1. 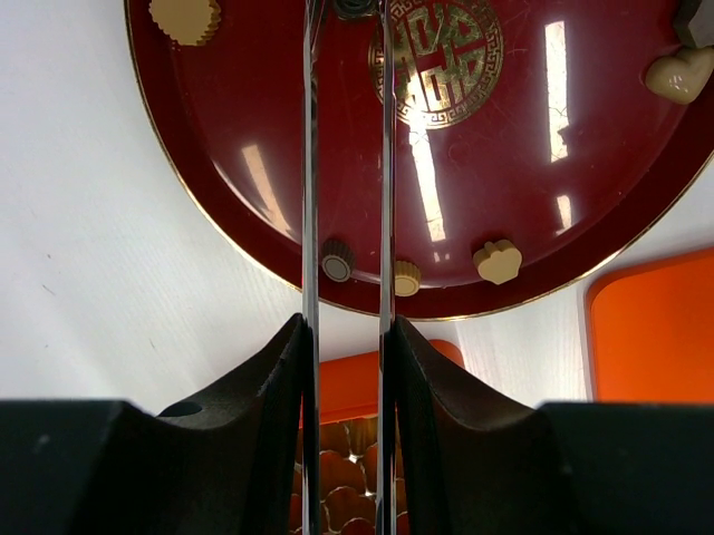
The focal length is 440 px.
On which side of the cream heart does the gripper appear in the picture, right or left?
left
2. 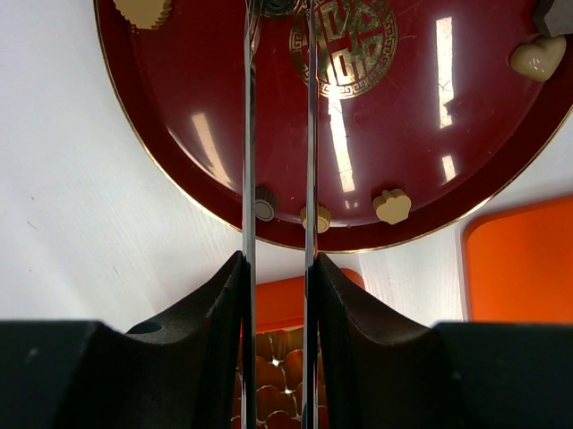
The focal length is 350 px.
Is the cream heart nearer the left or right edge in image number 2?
right
